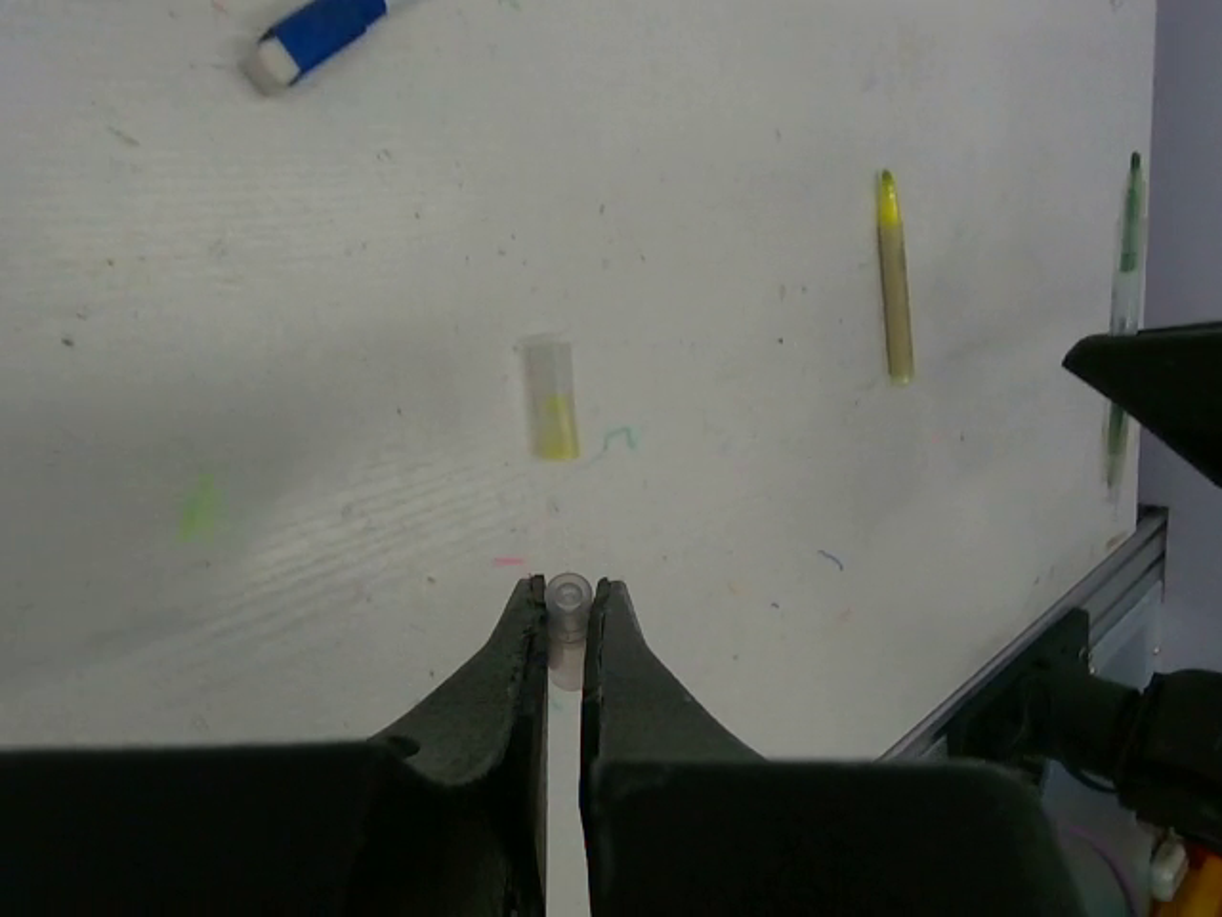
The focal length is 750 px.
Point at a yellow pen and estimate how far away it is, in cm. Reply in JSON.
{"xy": [892, 266], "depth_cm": 36.5}
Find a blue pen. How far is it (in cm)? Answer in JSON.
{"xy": [273, 58], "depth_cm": 18.0}
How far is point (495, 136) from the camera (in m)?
0.231
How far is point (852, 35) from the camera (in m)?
0.334
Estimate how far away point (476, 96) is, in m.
0.226
